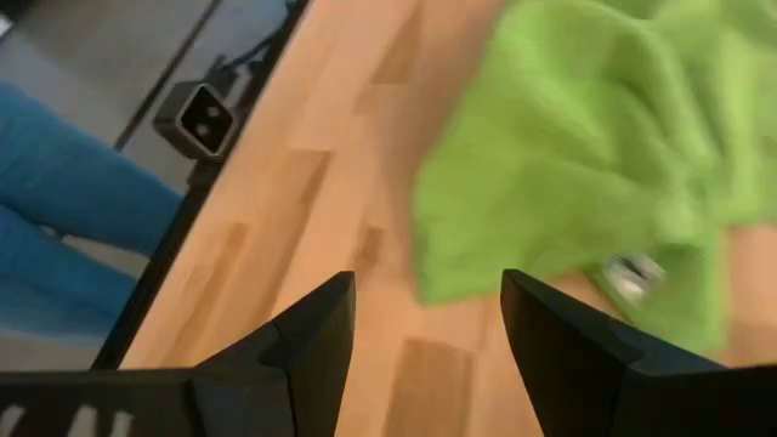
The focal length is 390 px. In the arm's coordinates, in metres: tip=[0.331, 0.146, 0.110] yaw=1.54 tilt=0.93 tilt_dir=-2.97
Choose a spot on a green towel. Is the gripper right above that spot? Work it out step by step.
Green towel: pixel (607, 134)
Going straight down, the gripper lands at: (469, 365)
Offset right in the picture: about 0.085 m
Offset up in the picture: about 0.105 m
Picture right, in the arm's axes = (cos(yaw), sin(yaw)) = (cos(1.54), sin(1.54)) = (0.031, 1.000)
Picture up, in the arm's axes = (-sin(yaw), cos(yaw)) = (-1.000, 0.031)
Move = offset right * picture right + offset up * picture up = 0.085 * (0.031, 1.000) + 0.105 * (-1.000, 0.031) = (-0.102, 0.088) m
Target = tip + move = (0.331, 0.146) + (-0.102, 0.088) = (0.229, 0.234) m
Length of the move = sqrt((-0.102)^2 + 0.088^2) = 0.135 m
Lined up (within 0.02 m)? 0.135 >= 0.02, so no
